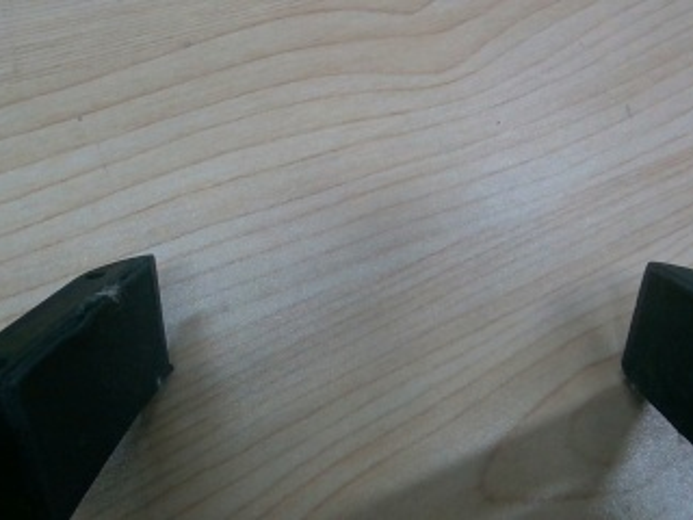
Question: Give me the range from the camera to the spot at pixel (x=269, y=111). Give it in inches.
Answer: About 4.9 inches

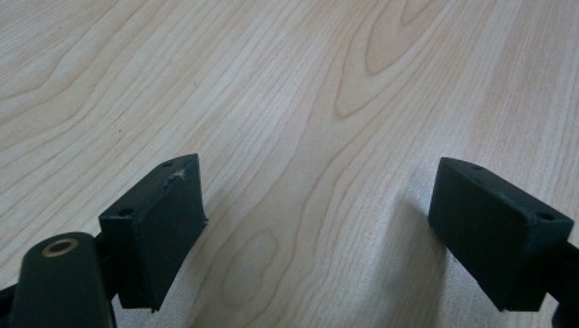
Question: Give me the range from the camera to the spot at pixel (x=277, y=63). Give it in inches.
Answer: About 5.3 inches

